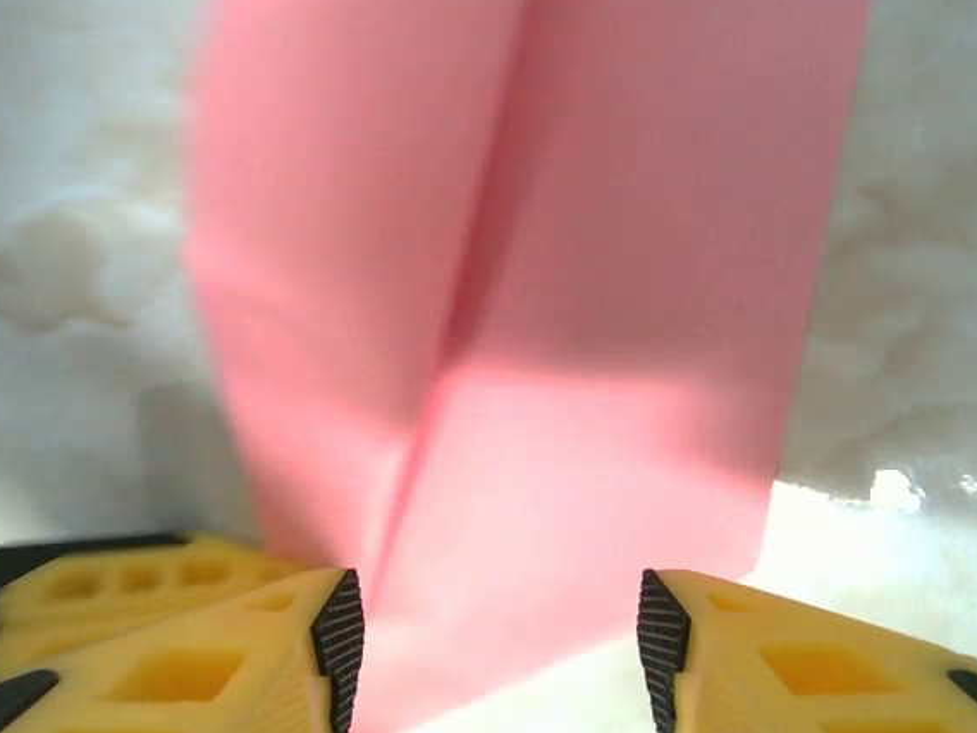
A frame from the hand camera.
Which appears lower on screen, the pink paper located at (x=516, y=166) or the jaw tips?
the jaw tips
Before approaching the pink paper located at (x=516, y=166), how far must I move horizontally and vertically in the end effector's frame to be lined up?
2 mm to the right, then 52 mm up
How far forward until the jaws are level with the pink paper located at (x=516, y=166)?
38 mm
